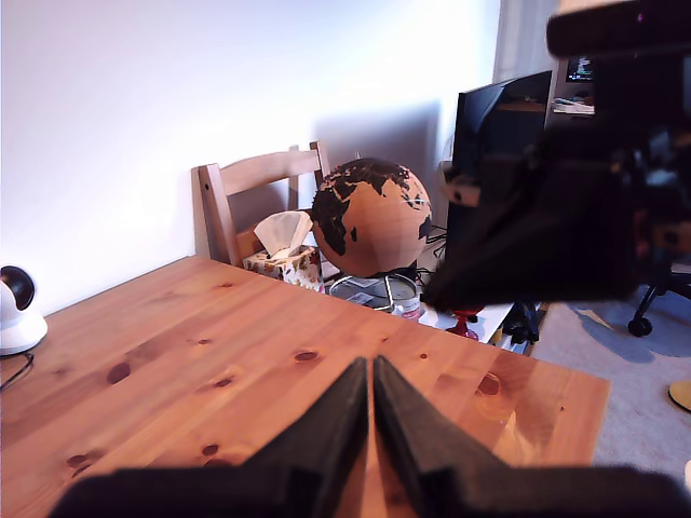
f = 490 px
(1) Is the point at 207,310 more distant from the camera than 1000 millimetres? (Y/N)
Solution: N.
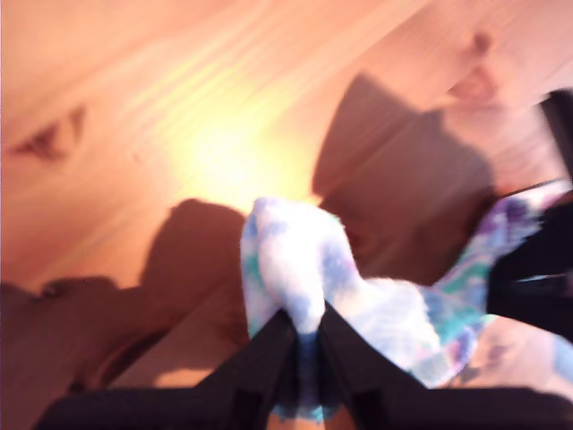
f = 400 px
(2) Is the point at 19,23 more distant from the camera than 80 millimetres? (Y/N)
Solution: Y.
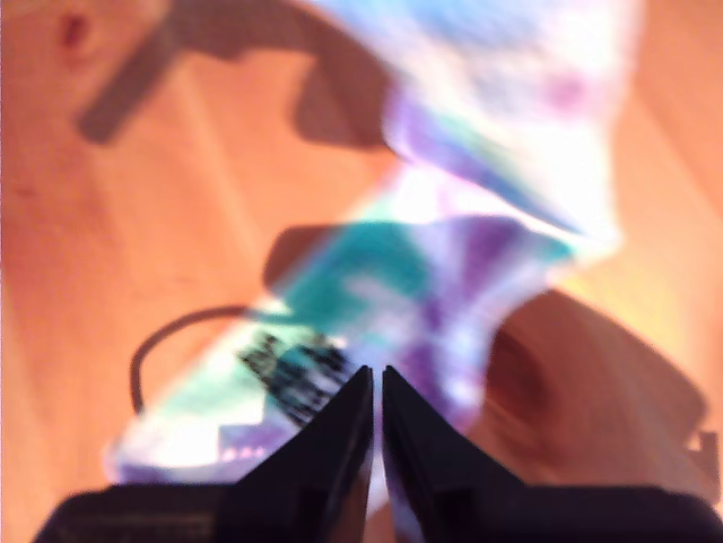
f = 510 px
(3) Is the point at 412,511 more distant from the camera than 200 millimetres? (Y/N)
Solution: N.
